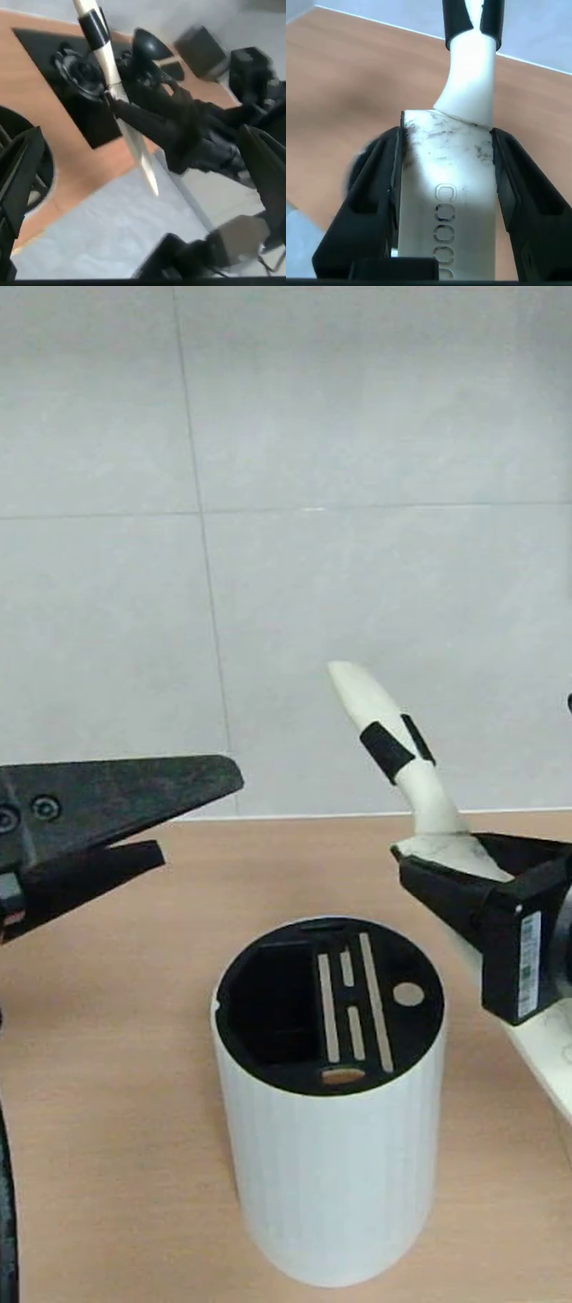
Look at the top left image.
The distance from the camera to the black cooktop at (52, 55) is 31 inches.
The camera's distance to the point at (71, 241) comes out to 52 inches.
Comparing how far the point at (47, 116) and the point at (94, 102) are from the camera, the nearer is the point at (47, 116).
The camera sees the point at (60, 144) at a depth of 24 inches.
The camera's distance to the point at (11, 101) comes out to 23 inches.
